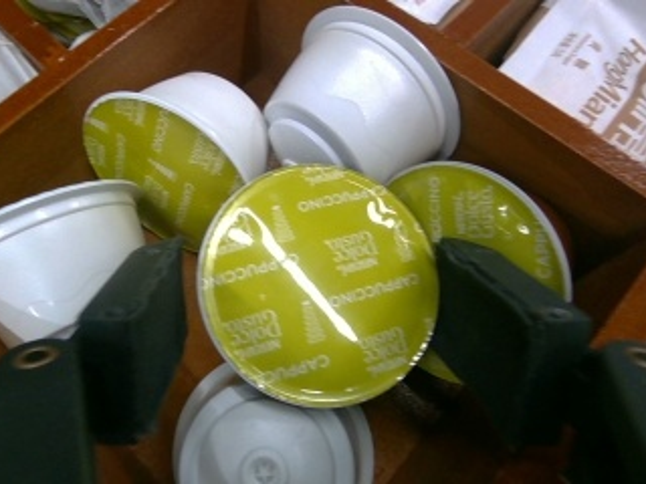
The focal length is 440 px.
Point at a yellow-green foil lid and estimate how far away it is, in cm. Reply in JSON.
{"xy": [317, 285], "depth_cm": 8.8}
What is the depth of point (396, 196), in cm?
10.6
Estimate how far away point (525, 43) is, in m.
0.113
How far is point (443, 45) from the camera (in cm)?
10.2
